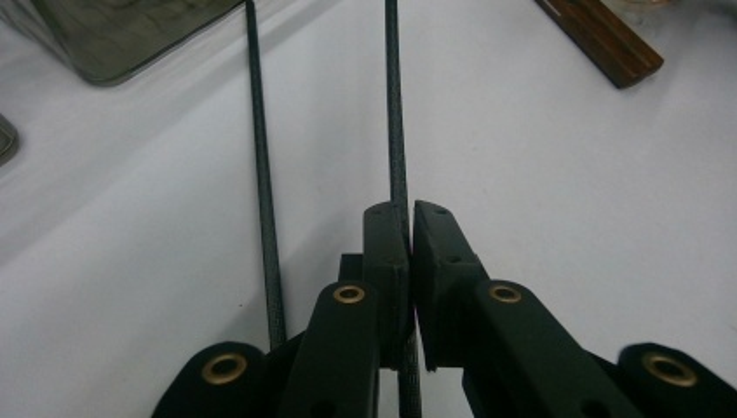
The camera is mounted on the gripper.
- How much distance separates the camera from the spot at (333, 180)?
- approx. 15.4 cm
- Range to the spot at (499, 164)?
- approx. 17.3 cm
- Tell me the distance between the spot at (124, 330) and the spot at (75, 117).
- approx. 8.7 cm
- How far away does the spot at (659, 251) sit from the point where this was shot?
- approx. 16.7 cm
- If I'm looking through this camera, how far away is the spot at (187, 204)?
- approx. 13.9 cm
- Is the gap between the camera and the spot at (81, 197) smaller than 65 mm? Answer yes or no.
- no
